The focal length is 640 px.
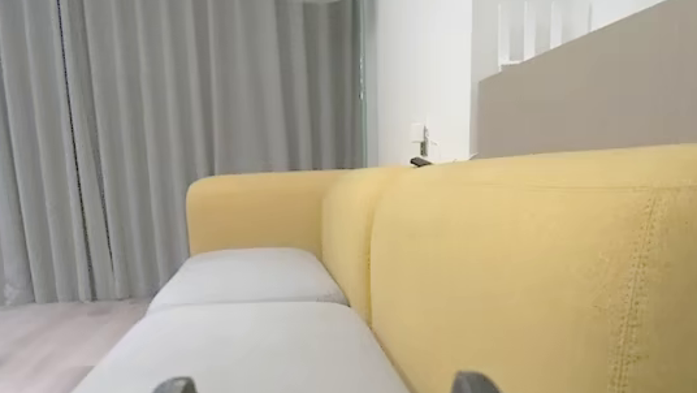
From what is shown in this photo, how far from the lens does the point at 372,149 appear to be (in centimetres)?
333.1

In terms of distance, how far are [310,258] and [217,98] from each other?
1.517 metres

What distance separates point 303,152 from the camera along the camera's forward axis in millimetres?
3655

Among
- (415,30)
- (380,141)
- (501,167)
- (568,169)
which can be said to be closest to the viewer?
(568,169)

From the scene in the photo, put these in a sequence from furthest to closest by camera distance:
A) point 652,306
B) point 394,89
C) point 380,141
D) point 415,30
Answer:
point 380,141, point 394,89, point 415,30, point 652,306

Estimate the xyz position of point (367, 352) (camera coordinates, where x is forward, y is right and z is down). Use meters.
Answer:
(1.125, 0.035, 0.275)

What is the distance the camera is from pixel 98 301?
341.7 centimetres

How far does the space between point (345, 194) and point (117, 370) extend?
1109 mm

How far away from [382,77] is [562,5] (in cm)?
126.9

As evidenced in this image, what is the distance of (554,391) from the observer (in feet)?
1.866

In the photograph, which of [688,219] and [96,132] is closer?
[688,219]

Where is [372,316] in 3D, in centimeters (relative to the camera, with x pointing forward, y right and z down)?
(151.2, 5.8, 28.3)

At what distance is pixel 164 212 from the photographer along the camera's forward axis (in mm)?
3551

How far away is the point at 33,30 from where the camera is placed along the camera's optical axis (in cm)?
346.4

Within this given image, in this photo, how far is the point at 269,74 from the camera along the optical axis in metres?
3.630

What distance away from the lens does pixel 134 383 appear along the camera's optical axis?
92.2 cm

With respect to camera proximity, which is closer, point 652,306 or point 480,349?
point 652,306

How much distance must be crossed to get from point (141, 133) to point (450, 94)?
207.2cm

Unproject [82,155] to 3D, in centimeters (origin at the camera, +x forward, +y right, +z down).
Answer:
(349.2, -142.1, -21.6)

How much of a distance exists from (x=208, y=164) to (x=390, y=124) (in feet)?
3.810

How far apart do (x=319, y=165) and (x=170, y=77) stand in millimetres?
903

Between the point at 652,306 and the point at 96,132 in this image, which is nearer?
the point at 652,306

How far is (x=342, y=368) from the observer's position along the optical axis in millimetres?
1006
